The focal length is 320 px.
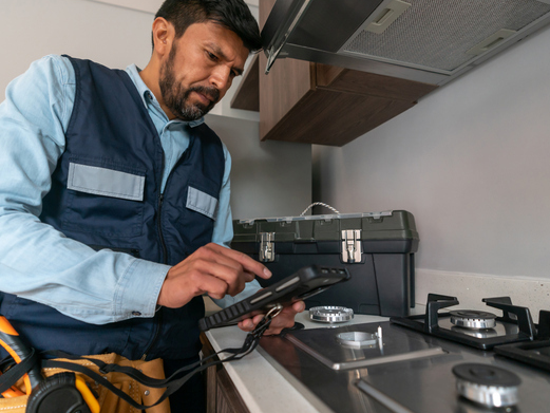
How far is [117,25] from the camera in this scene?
6.12 feet

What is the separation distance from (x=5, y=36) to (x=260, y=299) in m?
2.05

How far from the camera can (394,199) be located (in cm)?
118

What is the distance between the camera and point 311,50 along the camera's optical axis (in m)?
0.76

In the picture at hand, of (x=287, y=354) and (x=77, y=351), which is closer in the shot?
(x=287, y=354)

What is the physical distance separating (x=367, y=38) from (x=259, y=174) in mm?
869

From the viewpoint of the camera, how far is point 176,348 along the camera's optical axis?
801 mm

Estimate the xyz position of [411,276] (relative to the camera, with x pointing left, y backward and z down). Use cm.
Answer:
(-38, -88, 19)

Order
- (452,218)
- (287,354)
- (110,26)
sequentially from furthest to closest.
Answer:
(110,26) → (452,218) → (287,354)

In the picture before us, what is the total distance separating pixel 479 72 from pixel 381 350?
78 cm

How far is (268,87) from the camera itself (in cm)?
132

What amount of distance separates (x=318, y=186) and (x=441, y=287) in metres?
1.03

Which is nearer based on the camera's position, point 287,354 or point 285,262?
point 287,354

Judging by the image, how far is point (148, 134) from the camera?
2.65 feet

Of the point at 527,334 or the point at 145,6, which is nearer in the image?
the point at 527,334

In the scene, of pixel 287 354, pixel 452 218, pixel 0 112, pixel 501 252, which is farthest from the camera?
pixel 452 218

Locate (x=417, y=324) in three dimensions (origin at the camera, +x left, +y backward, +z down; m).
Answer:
(-0.29, -0.64, 0.24)

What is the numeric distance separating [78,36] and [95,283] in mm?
1825

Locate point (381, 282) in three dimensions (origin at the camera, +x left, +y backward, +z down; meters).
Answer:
(-0.29, -0.88, 0.21)

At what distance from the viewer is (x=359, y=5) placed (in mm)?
594

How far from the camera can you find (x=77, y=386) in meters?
0.51

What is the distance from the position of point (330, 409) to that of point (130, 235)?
59 cm

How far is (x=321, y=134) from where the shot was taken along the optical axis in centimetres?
140
